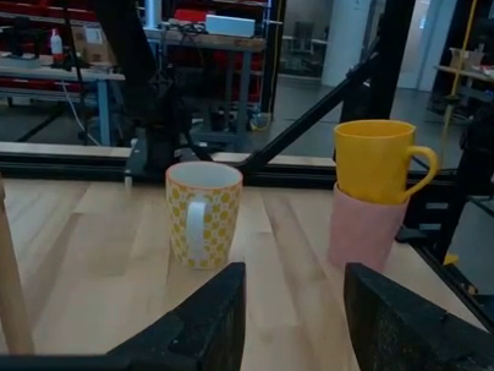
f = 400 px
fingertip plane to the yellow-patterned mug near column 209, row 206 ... 29.8 cm
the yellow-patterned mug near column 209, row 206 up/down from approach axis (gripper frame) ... Down by 7.7 cm
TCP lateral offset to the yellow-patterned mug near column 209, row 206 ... Left by 7.0 cm
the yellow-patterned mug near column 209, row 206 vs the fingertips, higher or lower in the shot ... Higher
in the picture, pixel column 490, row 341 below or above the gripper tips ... Below
